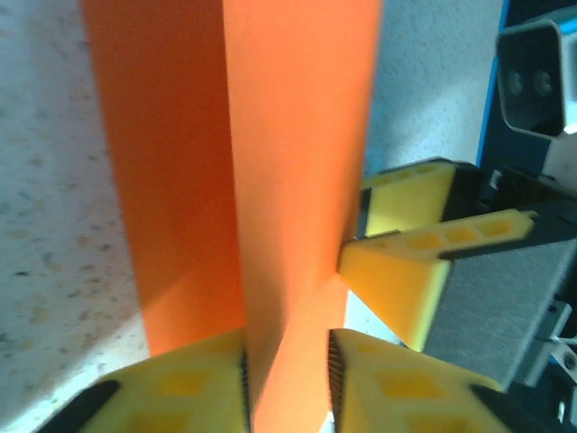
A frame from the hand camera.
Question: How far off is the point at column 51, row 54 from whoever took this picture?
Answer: 69 mm

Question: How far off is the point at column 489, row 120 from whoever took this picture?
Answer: 534 mm

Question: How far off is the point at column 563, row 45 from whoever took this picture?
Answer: 119 mm

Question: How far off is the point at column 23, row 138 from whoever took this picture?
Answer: 69 mm

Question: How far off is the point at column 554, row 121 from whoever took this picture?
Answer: 131 mm

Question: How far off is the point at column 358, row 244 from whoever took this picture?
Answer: 129 mm

